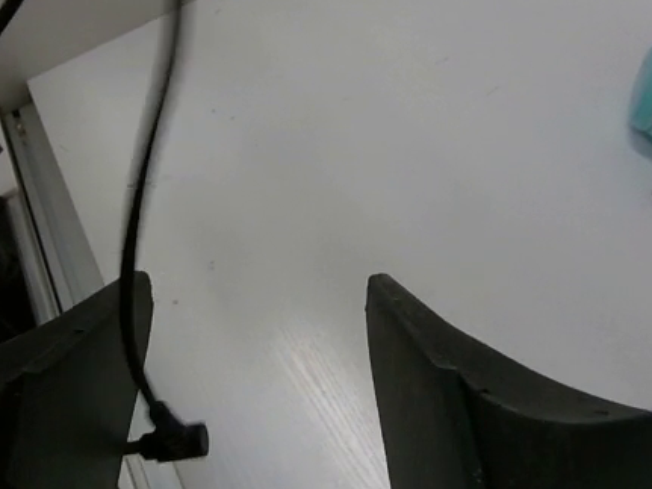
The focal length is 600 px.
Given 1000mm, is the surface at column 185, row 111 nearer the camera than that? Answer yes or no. Yes.
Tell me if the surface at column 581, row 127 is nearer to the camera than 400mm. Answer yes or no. No.
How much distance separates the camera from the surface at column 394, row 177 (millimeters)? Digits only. 493
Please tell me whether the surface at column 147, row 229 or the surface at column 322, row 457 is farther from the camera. surface at column 147, row 229
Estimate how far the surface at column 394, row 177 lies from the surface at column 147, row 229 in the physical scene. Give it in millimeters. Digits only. 213
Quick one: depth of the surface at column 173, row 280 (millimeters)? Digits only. 465
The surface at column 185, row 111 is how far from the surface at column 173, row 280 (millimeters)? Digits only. 204
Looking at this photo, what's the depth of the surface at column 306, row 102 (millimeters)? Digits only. 565
